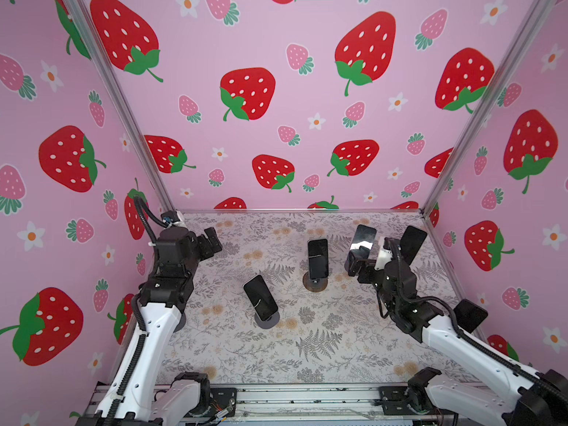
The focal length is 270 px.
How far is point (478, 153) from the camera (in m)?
0.945
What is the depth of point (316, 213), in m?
1.241
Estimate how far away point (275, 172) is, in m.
1.115
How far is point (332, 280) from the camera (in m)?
1.008
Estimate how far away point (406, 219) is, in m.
1.215
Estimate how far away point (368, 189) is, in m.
1.194
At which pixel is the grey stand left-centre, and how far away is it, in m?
(267, 323), 0.899 m
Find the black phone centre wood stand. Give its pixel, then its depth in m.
(318, 250), 0.909 m
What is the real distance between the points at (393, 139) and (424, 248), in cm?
45.5
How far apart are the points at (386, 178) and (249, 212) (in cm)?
62.5
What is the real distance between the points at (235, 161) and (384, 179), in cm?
63.8
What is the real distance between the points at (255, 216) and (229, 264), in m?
0.274
